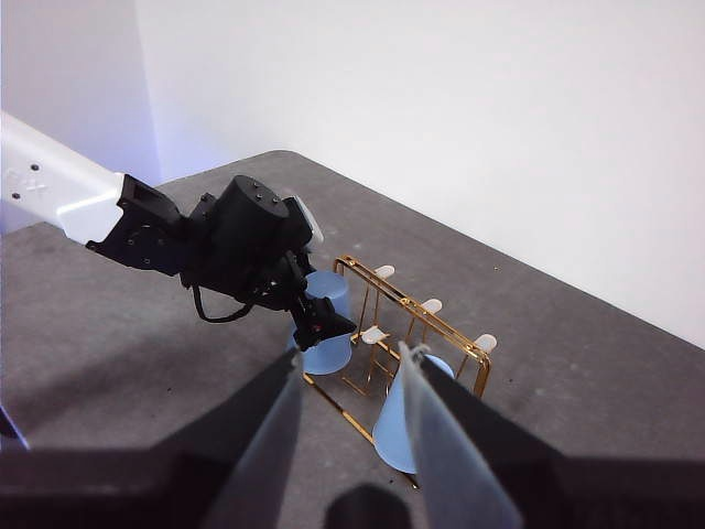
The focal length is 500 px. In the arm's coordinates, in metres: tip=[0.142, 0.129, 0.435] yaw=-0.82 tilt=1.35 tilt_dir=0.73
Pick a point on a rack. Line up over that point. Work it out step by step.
Rack: at (424, 320)
Where the gripper would land: below the picture
Offset right in the picture ≈ 0.102 m
Offset up in the picture ≈ 0.316 m
Picture right, in the arm's axes = (cos(yaw), sin(yaw)) = (cos(-0.82), sin(-0.82)) = (0.682, -0.731)
Picture up, in the arm's axes = (-sin(yaw), cos(yaw)) = (0.731, 0.682)
Move = offset right × picture right + offset up × picture up = 0.102 × (0.682, -0.731) + 0.316 × (0.731, 0.682) = (0.301, 0.141) m
Goal = tip + move = (0.142, 0.129) + (0.301, 0.141) = (0.443, 0.270) m
Distance to move = √(0.301² + 0.141²) = 0.332 m
Lined up before moving (within 0.02 m)? 0.332 ≥ 0.02, so no
